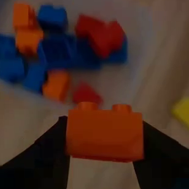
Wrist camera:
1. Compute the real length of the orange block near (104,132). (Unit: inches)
1.2 inches.
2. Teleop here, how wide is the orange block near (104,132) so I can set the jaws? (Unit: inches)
0.8 inches.
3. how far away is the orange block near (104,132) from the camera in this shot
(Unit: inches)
3.2 inches.
